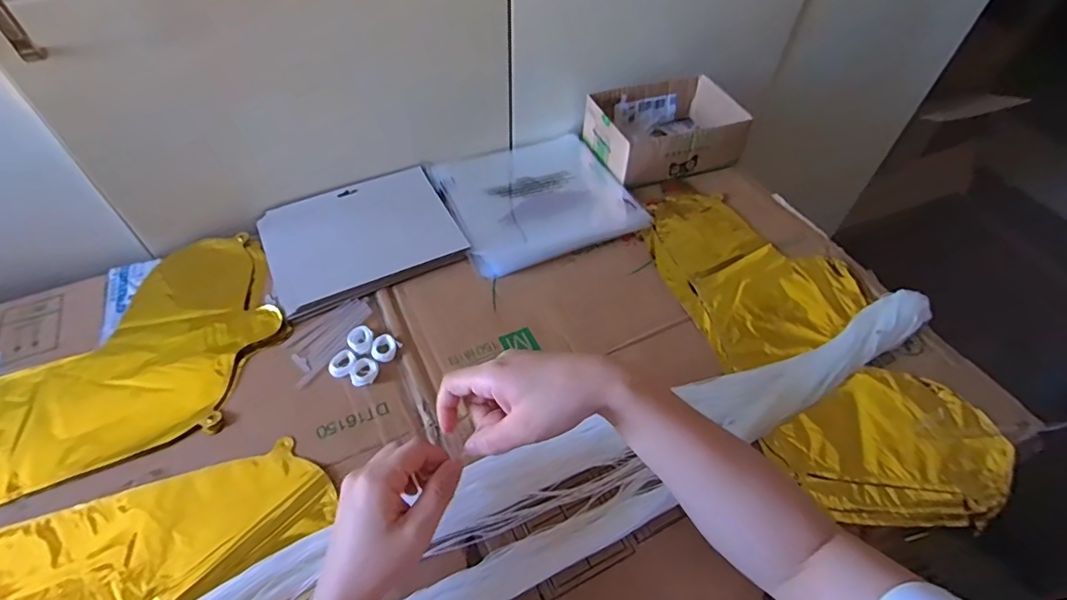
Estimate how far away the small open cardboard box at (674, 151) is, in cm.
71.7
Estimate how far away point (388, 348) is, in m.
0.511
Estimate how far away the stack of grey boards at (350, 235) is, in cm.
60.6
